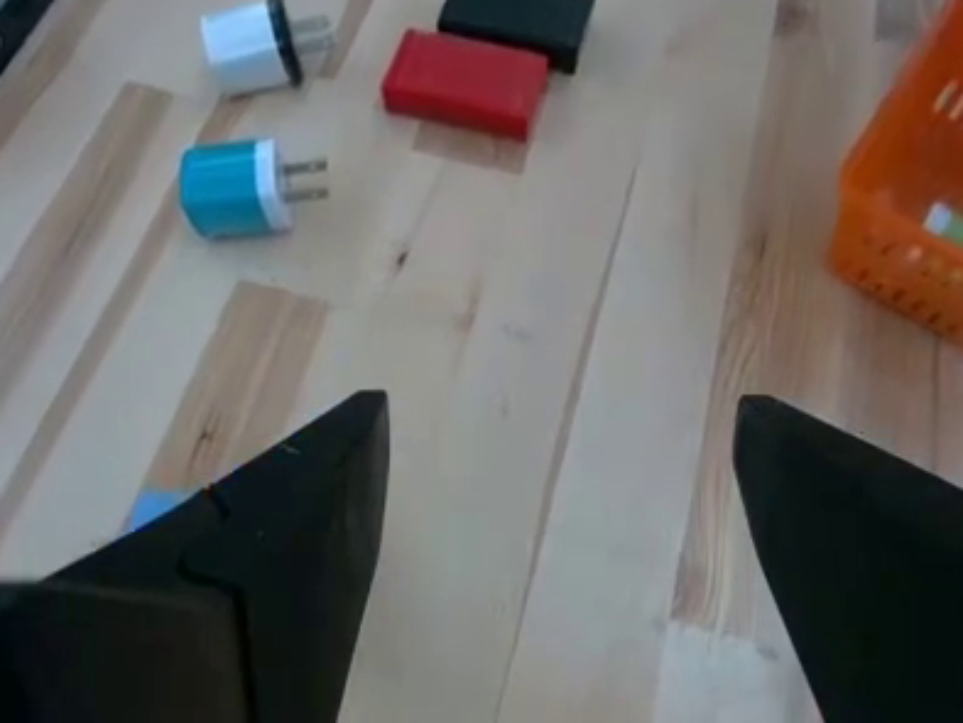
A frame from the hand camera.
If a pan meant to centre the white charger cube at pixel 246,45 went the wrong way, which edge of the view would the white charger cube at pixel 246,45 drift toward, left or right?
left
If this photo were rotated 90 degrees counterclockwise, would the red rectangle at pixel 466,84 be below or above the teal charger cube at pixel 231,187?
above
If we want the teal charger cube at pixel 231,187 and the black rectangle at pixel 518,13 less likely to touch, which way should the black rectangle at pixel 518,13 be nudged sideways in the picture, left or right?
right
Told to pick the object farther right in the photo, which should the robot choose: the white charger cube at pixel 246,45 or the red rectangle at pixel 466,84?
the red rectangle
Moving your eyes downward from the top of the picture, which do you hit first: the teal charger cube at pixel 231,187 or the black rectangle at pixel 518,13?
the black rectangle
